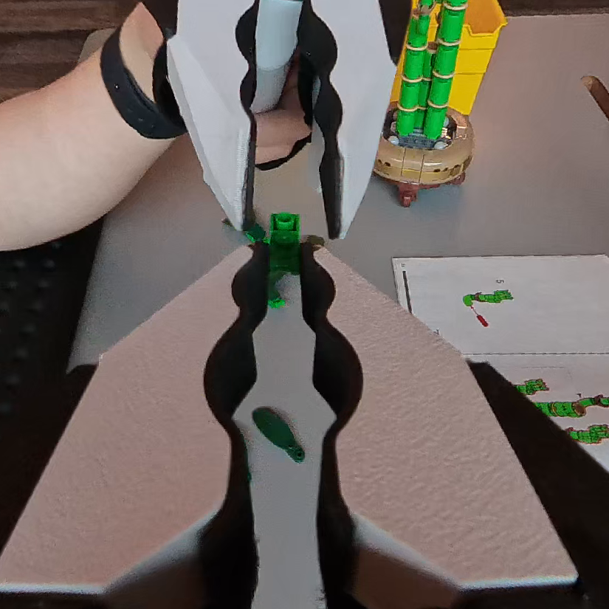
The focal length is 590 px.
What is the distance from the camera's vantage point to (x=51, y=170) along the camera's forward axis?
0.382 metres

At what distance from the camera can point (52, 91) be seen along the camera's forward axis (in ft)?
1.223

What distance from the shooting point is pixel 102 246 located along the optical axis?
49.6 cm

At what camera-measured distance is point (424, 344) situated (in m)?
0.100

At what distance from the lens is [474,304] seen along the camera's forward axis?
0.459 meters

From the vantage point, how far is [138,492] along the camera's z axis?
74 mm
